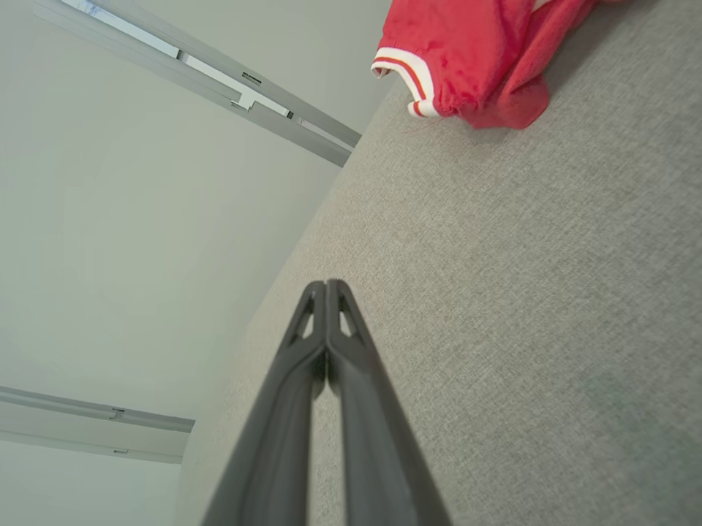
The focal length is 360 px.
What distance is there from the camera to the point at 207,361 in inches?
39.81

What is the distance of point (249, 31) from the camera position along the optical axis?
0.58 metres

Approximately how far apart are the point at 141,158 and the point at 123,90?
122mm

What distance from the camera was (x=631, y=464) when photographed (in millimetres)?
127

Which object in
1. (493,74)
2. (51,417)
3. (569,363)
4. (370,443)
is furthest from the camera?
(51,417)

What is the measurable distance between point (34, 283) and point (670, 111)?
1.04 metres

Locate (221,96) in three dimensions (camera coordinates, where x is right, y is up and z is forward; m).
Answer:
(-0.232, 0.303, 0.629)

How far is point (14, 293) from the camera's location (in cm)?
74.7

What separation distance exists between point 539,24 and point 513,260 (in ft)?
0.39

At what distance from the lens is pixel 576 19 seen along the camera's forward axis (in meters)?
0.18

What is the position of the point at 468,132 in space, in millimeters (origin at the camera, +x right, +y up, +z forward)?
(76, 85, 242)

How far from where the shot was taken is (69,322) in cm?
82.7

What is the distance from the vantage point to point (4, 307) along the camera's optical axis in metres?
0.76

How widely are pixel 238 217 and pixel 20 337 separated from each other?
659mm

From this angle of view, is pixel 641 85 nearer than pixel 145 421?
Yes

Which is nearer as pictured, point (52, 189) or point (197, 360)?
point (52, 189)

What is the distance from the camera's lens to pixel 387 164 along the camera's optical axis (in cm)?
32.1

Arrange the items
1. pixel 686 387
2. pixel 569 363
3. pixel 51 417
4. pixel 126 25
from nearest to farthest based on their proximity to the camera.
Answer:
pixel 686 387, pixel 569 363, pixel 126 25, pixel 51 417

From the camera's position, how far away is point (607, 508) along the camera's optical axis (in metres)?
0.13

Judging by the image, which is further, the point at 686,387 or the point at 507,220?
the point at 507,220

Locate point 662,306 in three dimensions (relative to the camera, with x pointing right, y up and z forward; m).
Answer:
(0.108, -0.015, 0.133)

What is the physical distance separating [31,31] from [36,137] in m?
0.18

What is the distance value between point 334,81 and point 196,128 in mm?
272
